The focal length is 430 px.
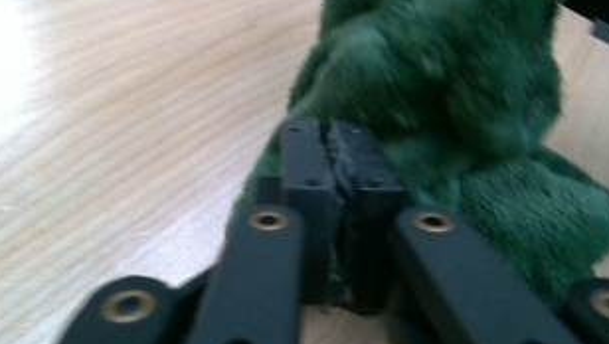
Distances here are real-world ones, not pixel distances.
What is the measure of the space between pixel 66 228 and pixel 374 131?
0.108 m

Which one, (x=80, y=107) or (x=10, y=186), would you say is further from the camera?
(x=80, y=107)

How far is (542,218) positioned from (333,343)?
7.9cm

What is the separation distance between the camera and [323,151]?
0.314ft

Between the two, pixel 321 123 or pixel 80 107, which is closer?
pixel 321 123

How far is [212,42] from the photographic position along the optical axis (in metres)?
0.233

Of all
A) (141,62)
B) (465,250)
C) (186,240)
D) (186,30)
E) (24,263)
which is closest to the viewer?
(465,250)

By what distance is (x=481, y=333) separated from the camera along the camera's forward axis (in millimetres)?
53

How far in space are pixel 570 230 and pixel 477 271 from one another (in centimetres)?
5.8

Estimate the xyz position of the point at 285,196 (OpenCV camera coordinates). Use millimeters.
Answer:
(-4, 5, 81)

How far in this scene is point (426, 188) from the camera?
0.116 metres

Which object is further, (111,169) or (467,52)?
(111,169)

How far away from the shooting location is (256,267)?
0.206 ft

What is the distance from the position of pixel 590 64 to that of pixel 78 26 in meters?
0.399

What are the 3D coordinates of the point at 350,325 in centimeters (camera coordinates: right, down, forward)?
(1.6, 5.3, 15.3)

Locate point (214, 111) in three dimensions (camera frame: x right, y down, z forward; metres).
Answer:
(-0.043, -0.029, 0.200)

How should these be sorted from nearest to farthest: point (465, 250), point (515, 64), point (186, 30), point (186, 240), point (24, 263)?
point (465, 250)
point (515, 64)
point (24, 263)
point (186, 240)
point (186, 30)

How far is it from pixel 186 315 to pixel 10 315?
90 mm

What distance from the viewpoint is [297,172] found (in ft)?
0.280

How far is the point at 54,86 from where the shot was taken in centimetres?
17.9

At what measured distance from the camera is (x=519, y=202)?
0.111 meters

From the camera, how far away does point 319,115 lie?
0.129m

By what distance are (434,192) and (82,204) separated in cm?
11.9
